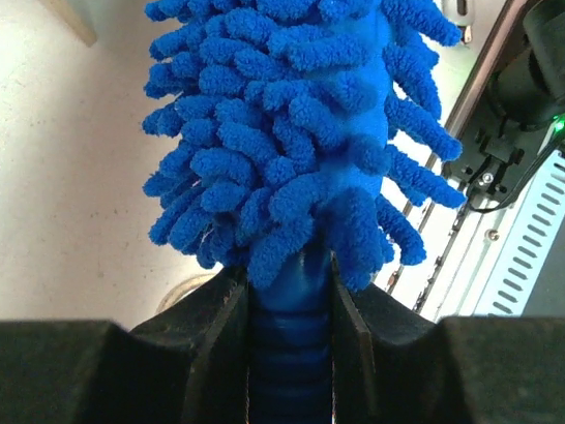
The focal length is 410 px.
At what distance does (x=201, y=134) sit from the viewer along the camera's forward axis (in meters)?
0.109

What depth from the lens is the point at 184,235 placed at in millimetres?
114

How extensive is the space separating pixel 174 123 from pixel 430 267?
0.299 m

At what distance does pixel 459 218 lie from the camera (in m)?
0.363

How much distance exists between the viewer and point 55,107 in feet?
1.194

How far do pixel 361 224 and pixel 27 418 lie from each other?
0.079 metres

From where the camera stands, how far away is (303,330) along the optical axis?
107 mm

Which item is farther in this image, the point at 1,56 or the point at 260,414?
the point at 1,56

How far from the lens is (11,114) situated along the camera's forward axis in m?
0.362

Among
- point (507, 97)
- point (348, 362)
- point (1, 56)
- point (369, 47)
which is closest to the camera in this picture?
point (348, 362)

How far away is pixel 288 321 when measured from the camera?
107 mm

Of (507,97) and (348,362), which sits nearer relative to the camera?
(348,362)

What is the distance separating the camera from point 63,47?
370mm

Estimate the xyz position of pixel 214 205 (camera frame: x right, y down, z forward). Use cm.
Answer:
(-1.8, -0.2, 10.7)

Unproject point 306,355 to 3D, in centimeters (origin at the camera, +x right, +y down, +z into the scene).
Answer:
(0.6, 3.7, 10.7)

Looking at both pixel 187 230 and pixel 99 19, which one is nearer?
pixel 187 230

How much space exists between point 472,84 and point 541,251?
0.547 feet

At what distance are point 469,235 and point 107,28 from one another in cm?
38.1

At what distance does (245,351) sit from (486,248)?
0.316 meters

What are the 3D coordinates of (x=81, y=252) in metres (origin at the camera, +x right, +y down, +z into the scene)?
(-0.171, 0.035, 0.350)

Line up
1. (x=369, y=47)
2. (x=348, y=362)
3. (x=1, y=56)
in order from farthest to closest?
(x=1, y=56) → (x=369, y=47) → (x=348, y=362)

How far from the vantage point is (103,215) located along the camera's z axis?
35.4cm

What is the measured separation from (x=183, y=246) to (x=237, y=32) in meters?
0.060
